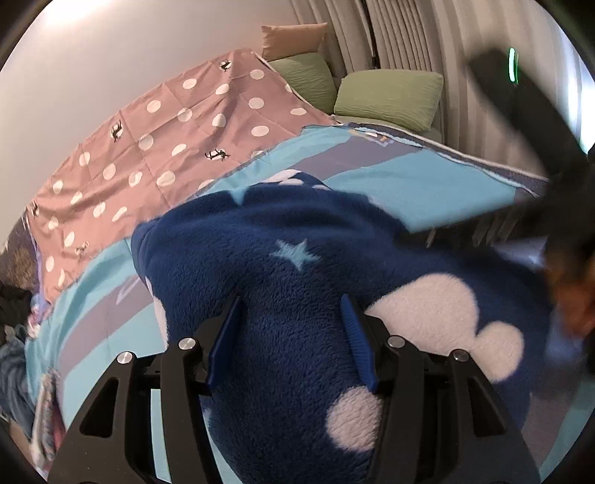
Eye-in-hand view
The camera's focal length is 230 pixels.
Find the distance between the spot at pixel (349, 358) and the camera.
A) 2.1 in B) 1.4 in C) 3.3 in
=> C)
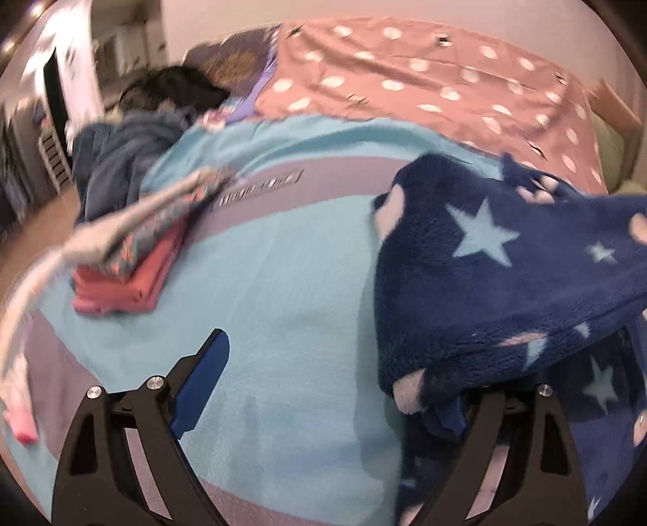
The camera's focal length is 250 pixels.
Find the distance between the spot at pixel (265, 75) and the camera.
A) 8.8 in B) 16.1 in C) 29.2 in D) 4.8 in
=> C)
